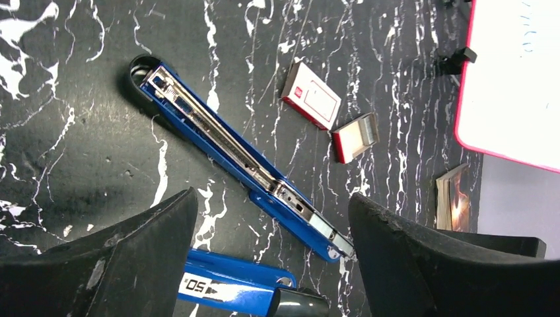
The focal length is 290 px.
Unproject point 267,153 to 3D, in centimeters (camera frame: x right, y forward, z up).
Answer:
(-0.7, 26.8, 0.7)

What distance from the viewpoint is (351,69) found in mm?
339

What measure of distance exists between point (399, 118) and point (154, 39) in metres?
0.347

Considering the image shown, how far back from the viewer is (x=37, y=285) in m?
0.051

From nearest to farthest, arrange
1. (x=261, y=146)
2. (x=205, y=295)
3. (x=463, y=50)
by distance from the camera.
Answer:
(x=205, y=295) < (x=261, y=146) < (x=463, y=50)

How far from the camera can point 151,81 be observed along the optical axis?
0.169m

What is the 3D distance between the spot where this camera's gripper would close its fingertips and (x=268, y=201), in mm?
100

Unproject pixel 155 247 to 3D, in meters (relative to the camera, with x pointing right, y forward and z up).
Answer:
(-0.042, 0.100, -0.030)

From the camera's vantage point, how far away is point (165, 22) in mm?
202

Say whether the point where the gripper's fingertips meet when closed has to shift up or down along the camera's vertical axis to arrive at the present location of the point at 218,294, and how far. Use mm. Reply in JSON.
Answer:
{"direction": "down", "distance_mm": 75}

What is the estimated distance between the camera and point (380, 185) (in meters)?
0.396

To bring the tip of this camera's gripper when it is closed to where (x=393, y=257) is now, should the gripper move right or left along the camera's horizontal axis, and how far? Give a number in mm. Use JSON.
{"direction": "right", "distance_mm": 41}

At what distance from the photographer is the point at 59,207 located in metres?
0.171

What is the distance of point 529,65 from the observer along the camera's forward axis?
0.455 m

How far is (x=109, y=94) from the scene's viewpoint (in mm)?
184

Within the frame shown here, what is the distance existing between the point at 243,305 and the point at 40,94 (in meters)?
0.186

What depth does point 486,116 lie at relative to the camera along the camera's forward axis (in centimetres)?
43.7

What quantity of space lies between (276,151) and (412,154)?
0.917ft

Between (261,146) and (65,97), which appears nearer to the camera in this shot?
(65,97)

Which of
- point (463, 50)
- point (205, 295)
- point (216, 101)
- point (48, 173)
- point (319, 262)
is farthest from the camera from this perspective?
point (463, 50)

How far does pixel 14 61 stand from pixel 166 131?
0.089 m

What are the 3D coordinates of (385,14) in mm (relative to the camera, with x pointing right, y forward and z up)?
(149, 379, 196)

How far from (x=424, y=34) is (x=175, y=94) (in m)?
0.436

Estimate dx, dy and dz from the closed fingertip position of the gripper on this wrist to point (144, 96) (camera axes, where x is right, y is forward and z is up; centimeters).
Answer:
(-7.7, 2.4, 5.7)

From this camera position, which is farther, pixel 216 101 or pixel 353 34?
pixel 353 34

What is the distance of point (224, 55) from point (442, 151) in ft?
1.506
